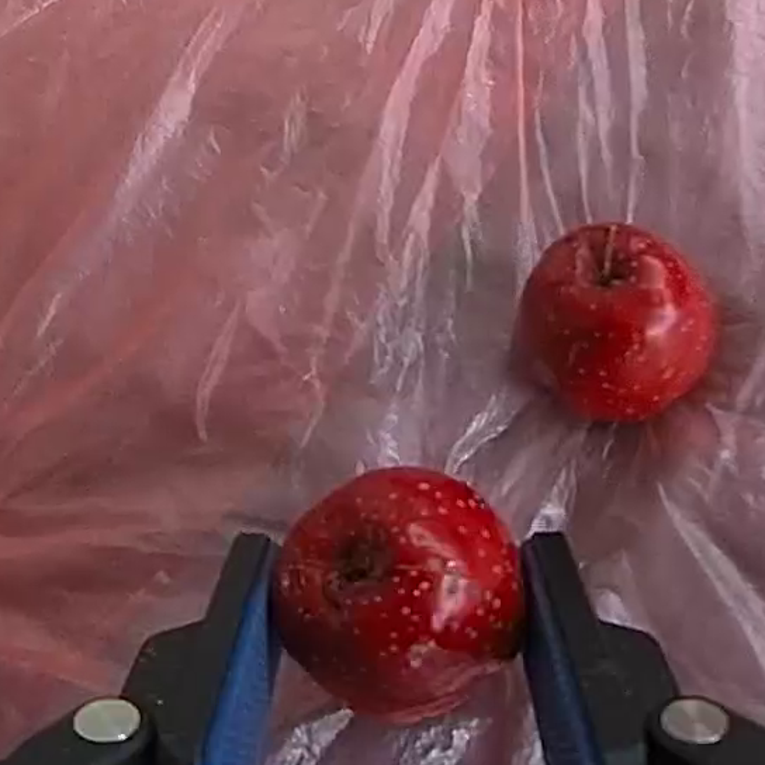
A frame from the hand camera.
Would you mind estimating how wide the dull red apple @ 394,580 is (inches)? Approximately 1.2 inches.
